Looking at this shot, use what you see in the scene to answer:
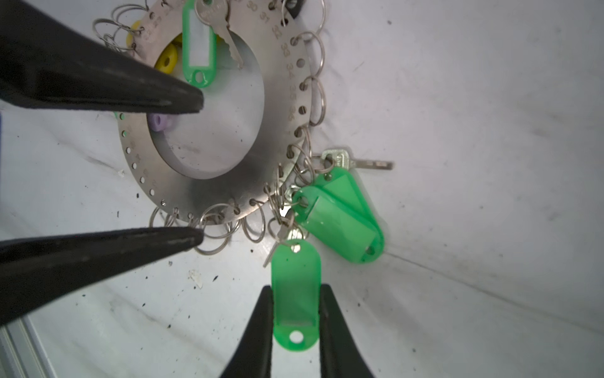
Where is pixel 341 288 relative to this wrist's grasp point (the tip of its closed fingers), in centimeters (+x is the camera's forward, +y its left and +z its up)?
(1.8, -2.6, -0.4)

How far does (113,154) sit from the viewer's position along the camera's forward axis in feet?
0.531

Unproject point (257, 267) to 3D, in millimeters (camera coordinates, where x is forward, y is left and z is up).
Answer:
(127, 22, -50)

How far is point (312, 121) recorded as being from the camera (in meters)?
0.116

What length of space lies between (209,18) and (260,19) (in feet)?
0.099

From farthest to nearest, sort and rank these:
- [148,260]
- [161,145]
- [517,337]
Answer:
[161,145] > [517,337] > [148,260]

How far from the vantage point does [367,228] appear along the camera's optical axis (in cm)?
10.1

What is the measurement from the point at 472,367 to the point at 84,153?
28.1 centimetres

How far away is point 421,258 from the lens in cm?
10.1

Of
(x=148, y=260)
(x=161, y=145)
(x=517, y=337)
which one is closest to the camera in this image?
(x=148, y=260)

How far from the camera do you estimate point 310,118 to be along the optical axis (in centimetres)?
11.6

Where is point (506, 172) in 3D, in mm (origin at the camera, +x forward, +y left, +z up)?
(91, -92, 2)

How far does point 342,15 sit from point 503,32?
7.1 cm

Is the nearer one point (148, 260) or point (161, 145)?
point (148, 260)

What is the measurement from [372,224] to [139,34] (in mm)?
188

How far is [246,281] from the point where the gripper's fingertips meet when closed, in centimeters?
4.5

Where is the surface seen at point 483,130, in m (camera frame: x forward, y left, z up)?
(0.093, -0.084, 0.020)

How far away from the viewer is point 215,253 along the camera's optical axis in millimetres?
136

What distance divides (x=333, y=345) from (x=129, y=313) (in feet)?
0.566

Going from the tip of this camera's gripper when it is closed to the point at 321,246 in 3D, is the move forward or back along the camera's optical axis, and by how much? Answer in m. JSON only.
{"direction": "forward", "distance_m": 0.021}

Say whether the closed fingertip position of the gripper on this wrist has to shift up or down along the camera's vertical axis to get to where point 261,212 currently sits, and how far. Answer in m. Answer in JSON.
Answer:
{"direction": "up", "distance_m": 0.032}

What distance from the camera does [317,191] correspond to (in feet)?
0.353

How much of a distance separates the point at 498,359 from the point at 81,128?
0.976 ft

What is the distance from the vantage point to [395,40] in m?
0.103

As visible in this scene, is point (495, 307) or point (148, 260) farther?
point (495, 307)

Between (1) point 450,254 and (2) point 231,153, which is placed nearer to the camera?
(1) point 450,254

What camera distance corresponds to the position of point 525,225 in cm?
8.9
